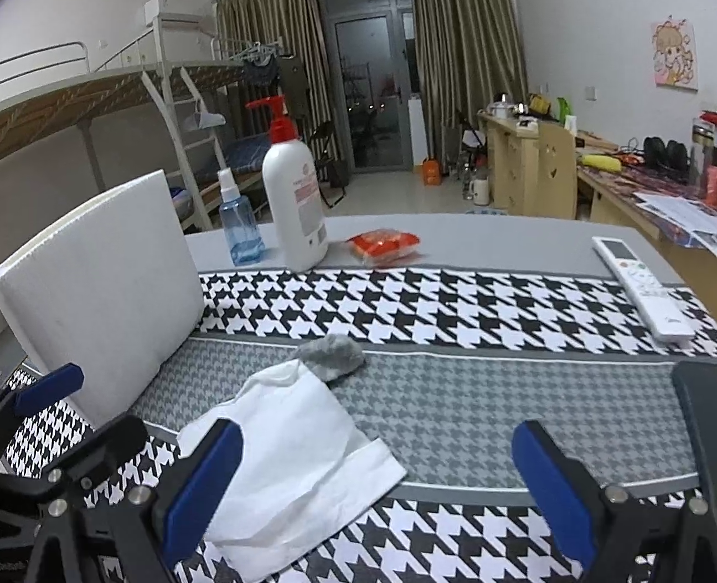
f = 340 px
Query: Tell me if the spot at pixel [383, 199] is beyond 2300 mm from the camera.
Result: Yes.
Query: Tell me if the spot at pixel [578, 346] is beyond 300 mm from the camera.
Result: No.
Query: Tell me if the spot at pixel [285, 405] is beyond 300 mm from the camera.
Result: No.
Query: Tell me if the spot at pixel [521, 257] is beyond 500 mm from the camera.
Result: No.
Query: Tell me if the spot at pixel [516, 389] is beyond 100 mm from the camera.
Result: Yes.
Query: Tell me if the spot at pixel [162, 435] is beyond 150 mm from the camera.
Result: Yes.
